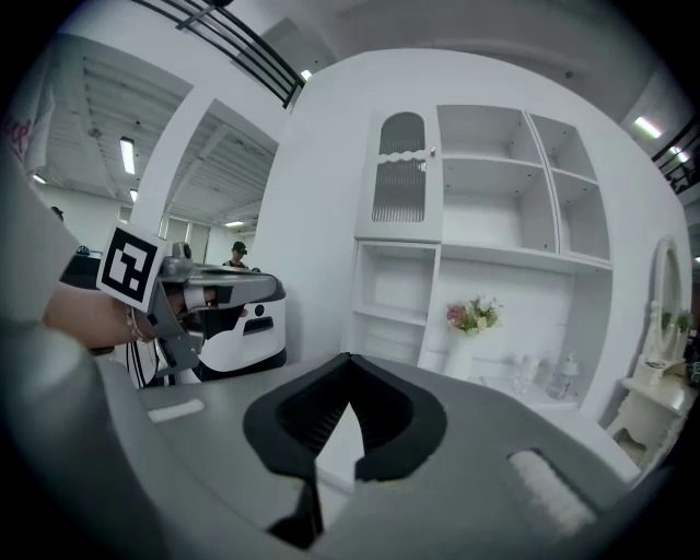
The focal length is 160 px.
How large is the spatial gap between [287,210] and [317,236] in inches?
16.32

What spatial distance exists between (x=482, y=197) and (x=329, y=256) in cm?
83.2

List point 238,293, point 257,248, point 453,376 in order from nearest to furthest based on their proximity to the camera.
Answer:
1. point 238,293
2. point 453,376
3. point 257,248

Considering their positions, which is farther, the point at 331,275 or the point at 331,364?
the point at 331,275

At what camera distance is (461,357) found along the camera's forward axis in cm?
46.0

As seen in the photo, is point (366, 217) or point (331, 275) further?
point (331, 275)

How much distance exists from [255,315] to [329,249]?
1.719 feet

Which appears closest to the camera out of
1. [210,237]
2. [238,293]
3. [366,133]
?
[238,293]

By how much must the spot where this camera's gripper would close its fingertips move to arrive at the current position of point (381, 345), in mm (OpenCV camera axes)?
(157, 280, 644)

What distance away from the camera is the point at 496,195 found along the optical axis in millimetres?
550

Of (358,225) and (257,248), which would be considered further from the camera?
(257,248)

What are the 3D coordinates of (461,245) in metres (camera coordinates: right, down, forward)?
(0.330, -0.090, 0.434)

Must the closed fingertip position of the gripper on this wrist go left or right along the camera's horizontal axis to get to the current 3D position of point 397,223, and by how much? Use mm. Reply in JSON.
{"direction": "right", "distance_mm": 161}

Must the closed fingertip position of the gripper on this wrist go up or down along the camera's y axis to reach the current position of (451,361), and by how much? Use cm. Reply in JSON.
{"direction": "down", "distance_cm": 24.6}

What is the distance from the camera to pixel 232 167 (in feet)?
6.640

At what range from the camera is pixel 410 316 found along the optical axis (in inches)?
20.64

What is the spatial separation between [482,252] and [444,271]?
22.8 cm

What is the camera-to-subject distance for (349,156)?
93.0 cm

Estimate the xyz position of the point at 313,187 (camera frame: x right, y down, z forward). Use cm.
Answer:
(-25.2, -61.0, 105.1)

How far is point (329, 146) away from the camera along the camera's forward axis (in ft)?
3.344

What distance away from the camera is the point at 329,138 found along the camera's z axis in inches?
40.52

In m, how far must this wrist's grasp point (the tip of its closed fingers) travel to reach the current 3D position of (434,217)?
0.498

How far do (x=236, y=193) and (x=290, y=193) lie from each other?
9.580 ft

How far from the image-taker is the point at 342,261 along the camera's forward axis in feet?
2.935

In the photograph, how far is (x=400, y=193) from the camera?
0.510 meters

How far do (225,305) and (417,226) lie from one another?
50.8 centimetres

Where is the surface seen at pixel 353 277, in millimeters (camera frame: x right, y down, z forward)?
(14, 5, 583)
